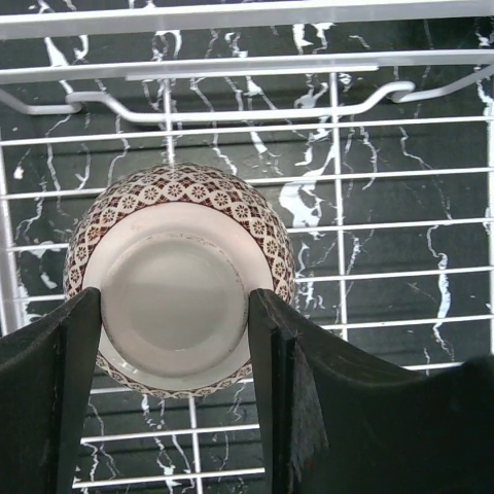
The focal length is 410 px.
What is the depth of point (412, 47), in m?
0.24
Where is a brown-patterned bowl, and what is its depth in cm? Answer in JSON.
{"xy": [176, 242], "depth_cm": 14.8}
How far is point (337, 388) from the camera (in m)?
0.06
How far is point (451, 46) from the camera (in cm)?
24.4
